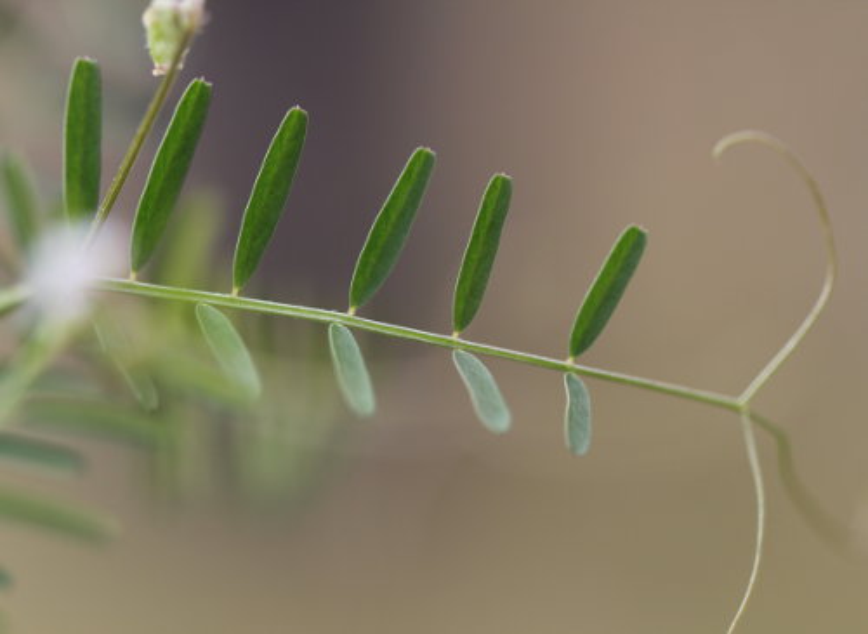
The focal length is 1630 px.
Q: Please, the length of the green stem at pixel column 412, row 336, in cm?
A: 4 cm
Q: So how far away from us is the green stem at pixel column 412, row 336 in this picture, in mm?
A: 89 mm
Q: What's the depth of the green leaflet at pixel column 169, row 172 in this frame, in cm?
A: 10 cm
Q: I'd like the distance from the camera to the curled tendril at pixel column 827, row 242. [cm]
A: 11 cm
